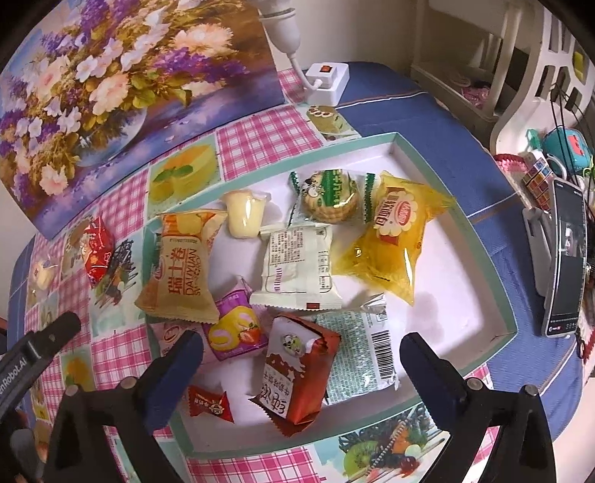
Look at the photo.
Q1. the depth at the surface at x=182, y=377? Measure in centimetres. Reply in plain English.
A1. The surface at x=182, y=377 has a depth from the camera of 7.6 cm.

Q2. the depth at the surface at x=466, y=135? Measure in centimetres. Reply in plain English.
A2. The surface at x=466, y=135 has a depth from the camera of 25.5 cm.

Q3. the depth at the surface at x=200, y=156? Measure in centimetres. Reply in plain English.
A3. The surface at x=200, y=156 has a depth from the camera of 29.7 cm.

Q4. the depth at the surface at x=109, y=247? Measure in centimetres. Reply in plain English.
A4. The surface at x=109, y=247 has a depth from the camera of 23.2 cm.

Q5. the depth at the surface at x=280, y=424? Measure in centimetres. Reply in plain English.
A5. The surface at x=280, y=424 has a depth from the camera of 11.8 cm.

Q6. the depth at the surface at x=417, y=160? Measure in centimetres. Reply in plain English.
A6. The surface at x=417, y=160 has a depth from the camera of 21.1 cm.

